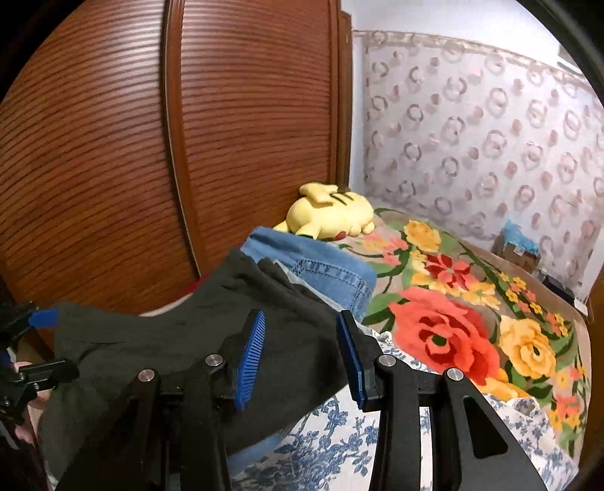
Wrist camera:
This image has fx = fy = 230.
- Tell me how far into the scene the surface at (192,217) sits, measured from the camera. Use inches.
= 28.9
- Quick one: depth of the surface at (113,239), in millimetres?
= 580
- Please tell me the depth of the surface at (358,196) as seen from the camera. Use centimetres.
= 104.7
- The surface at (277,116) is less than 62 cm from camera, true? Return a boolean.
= False
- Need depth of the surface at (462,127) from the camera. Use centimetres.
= 117.6
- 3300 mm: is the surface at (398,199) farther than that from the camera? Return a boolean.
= False
